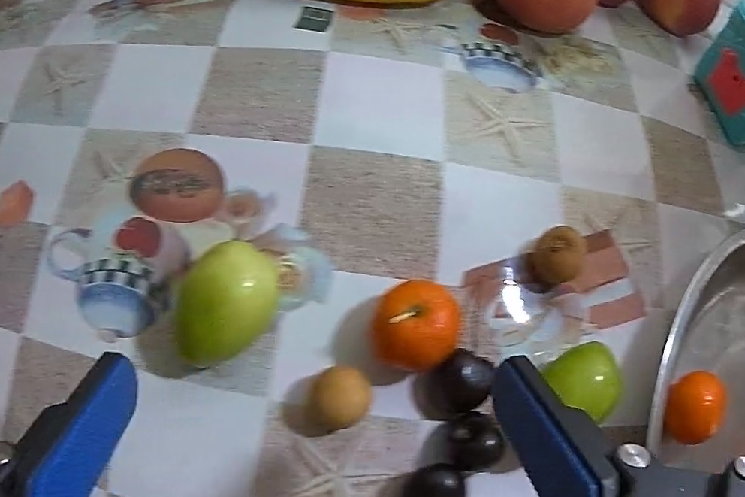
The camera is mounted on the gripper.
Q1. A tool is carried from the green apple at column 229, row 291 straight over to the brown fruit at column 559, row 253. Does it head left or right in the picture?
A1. right

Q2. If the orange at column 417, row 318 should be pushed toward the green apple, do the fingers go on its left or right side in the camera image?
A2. right

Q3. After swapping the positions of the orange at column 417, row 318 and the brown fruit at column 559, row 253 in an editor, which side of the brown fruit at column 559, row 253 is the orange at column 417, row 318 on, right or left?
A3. right

